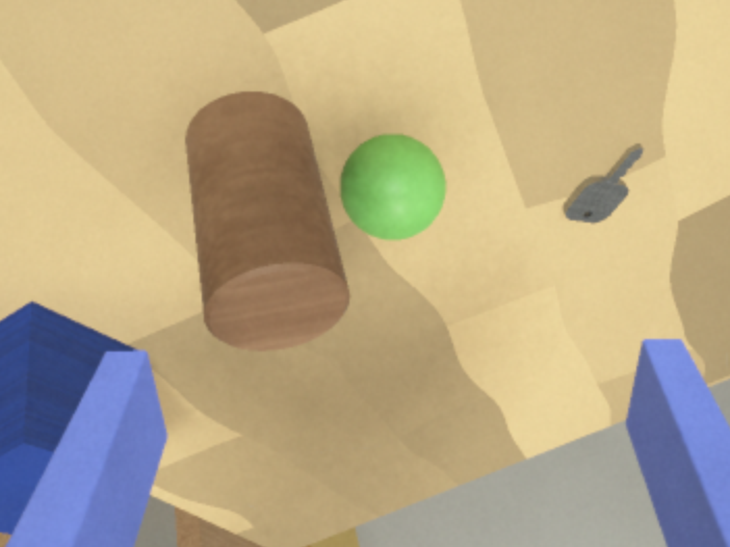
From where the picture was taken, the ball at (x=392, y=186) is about 24.2 cm away.
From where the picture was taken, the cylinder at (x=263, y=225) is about 20.5 cm away.
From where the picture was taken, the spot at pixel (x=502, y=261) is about 33.8 cm away.
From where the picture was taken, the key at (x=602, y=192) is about 30.8 cm away.
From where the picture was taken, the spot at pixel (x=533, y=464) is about 263.3 cm away.
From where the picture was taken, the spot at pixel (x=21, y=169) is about 24.4 cm away.
